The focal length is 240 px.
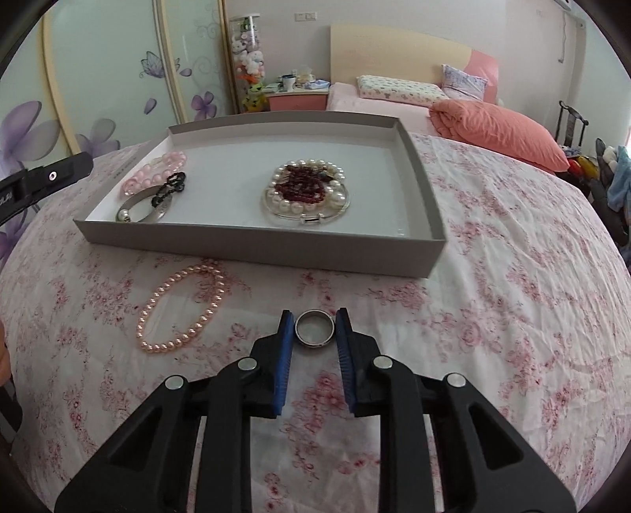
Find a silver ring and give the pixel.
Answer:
(314, 332)

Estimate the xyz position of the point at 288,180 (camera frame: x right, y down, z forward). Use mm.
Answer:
(-22, -62, 194)

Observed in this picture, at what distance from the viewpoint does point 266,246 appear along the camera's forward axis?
13.7cm

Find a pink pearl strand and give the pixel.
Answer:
[181,307]

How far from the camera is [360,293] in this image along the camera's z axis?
14.0cm

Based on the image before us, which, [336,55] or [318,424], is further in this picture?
[336,55]

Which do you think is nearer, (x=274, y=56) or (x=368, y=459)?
(x=368, y=459)

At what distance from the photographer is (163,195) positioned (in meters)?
0.20

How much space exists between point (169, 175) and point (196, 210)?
3.43 inches

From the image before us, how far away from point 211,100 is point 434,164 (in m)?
1.90

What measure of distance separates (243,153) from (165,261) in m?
0.16

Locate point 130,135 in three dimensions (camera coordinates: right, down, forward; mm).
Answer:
(-931, -610, 851)

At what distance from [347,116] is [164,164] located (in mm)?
235

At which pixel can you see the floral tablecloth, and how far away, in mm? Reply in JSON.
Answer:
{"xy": [512, 276], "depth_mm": 139}

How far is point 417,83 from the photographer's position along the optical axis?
1400 mm

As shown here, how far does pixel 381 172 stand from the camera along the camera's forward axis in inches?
8.63

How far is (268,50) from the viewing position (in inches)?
57.80

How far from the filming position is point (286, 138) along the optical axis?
270 mm

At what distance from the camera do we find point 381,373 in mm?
70

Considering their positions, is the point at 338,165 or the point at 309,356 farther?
the point at 338,165
